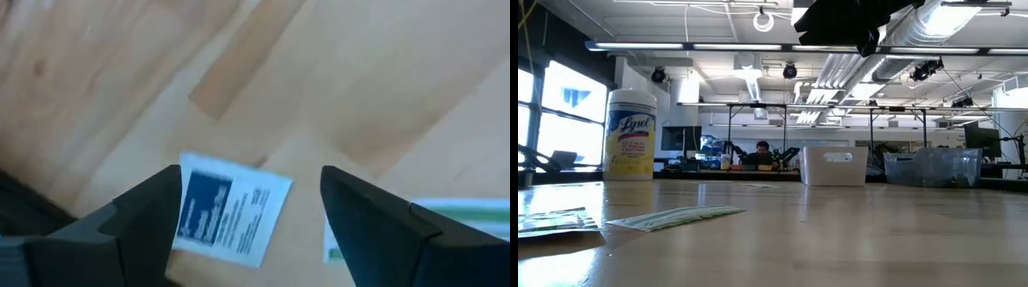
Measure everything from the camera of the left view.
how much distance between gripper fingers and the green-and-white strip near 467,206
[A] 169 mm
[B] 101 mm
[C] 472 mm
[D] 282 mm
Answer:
B
